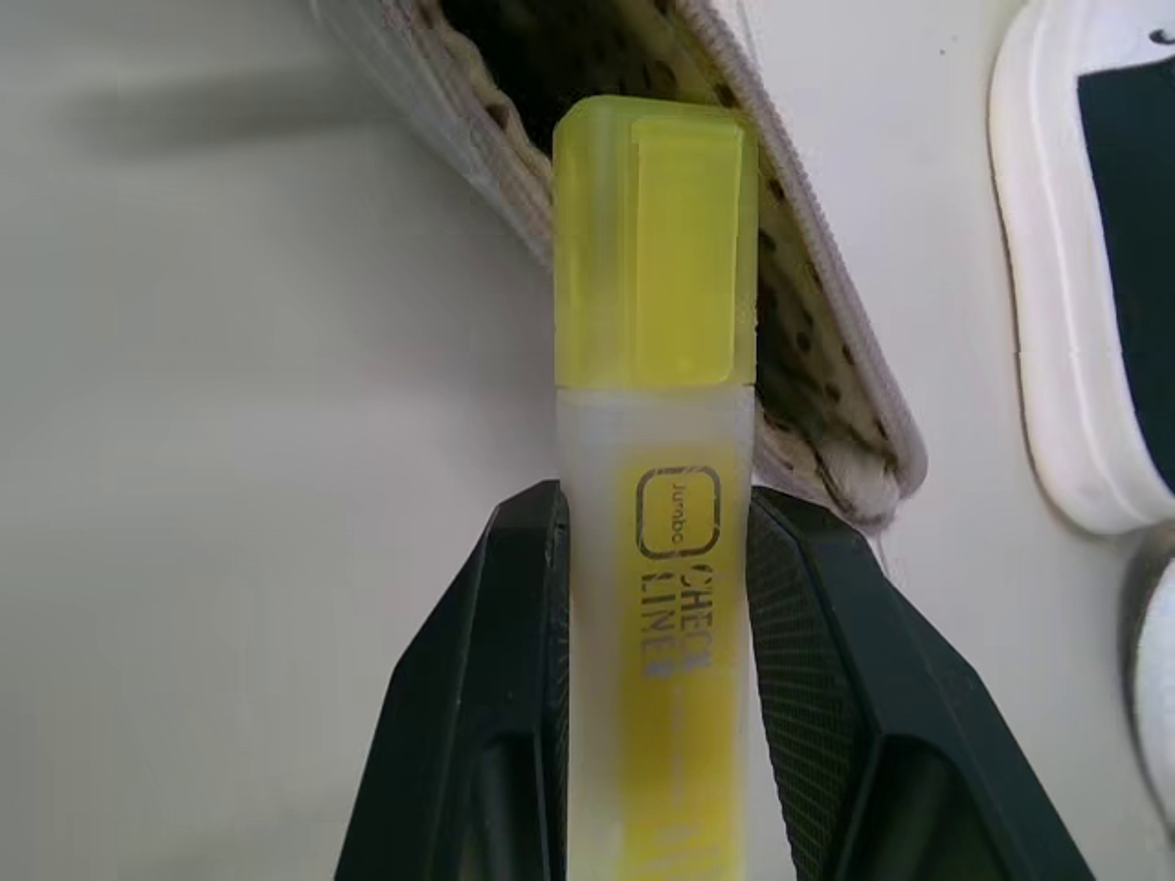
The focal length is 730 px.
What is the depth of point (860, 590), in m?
0.07
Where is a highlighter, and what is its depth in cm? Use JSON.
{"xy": [656, 368], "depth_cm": 8.8}
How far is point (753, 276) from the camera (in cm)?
9.0
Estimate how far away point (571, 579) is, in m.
0.09
